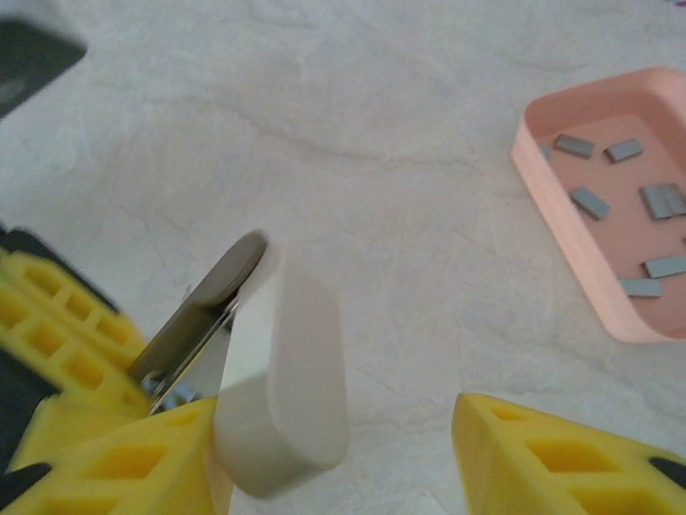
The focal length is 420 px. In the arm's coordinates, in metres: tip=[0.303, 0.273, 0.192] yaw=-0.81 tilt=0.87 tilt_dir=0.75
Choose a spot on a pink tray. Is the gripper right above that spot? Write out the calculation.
Pink tray: at (639, 104)
Where the gripper would land: (344, 417)
Offset right in the picture: about 0.235 m
Offset up in the picture: about 0.234 m
Picture right, in the arm's axes = (cos(yaw), sin(yaw)) = (cos(-0.81), sin(-0.81)) = (0.689, -0.724)
Picture up, in the arm's axes = (-sin(yaw), cos(yaw)) = (0.724, 0.689)
Move = offset right * picture right + offset up * picture up = 0.235 * (0.689, -0.724) + 0.234 * (0.724, 0.689) = (0.331, -0.009) m
Target = tip + move = (0.303, 0.273) + (0.331, -0.009) = (0.634, 0.264) m
Length of the move = sqrt(0.331^2 + (-0.009)^2) = 0.331 m
Lined up (within 0.02 m)? 0.331 >= 0.02, so no
